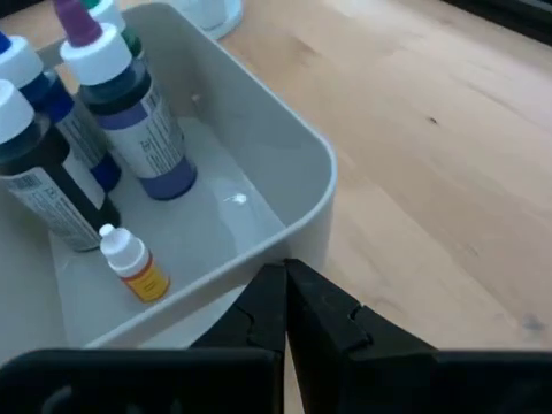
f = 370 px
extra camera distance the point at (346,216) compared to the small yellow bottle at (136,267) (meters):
0.043
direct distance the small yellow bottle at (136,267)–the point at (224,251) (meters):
0.050
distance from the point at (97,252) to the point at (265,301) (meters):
0.167
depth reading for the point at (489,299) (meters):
0.166
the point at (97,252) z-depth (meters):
0.208
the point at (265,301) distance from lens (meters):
0.076
